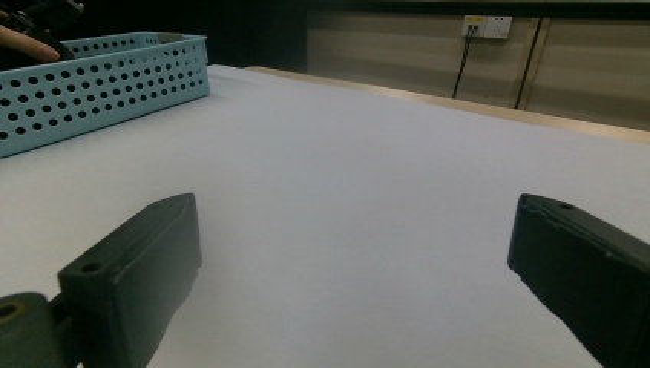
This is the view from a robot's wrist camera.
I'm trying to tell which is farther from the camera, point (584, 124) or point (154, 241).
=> It's point (584, 124).
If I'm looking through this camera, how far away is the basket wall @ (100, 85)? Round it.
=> I'd say 0.40 m.
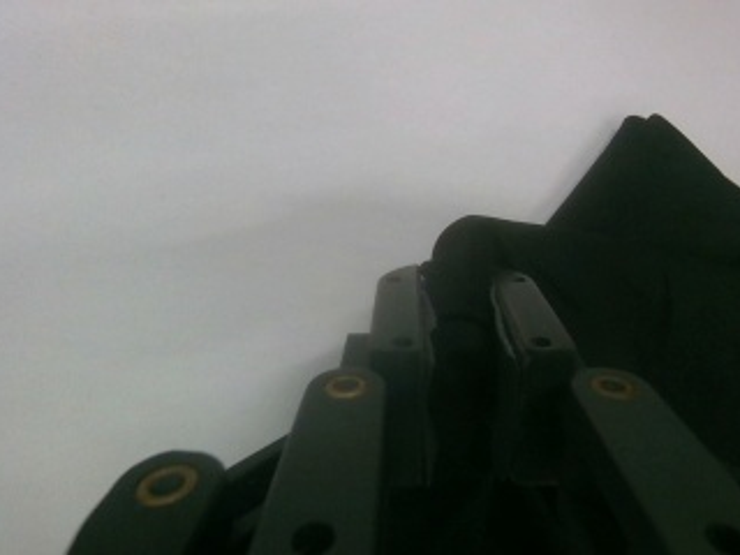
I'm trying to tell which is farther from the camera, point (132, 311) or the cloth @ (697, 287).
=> It's the cloth @ (697, 287).
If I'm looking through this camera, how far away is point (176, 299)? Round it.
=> I'd say 0.13 m.
